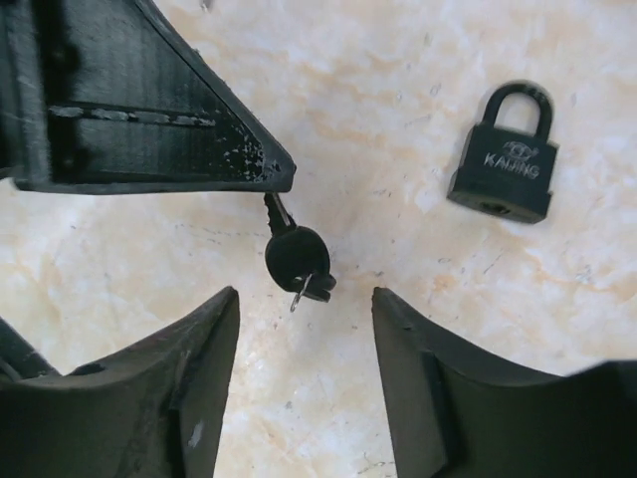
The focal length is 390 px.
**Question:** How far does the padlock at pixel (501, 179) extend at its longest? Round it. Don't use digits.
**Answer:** nine centimetres

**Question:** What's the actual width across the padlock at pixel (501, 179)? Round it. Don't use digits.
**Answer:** five centimetres

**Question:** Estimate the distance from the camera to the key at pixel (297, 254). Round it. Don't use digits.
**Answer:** sixteen centimetres

